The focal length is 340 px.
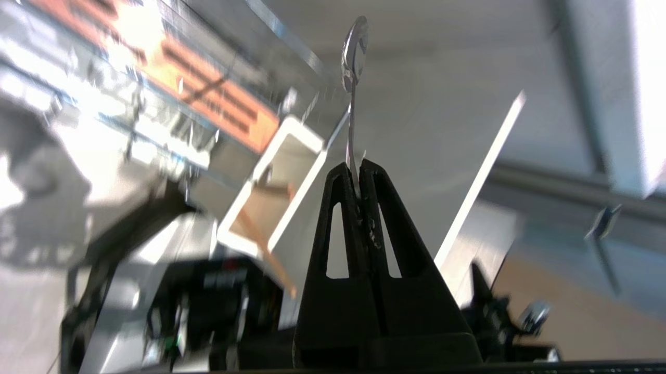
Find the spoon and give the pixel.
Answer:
(354, 57)

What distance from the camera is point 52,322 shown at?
2.599 feet
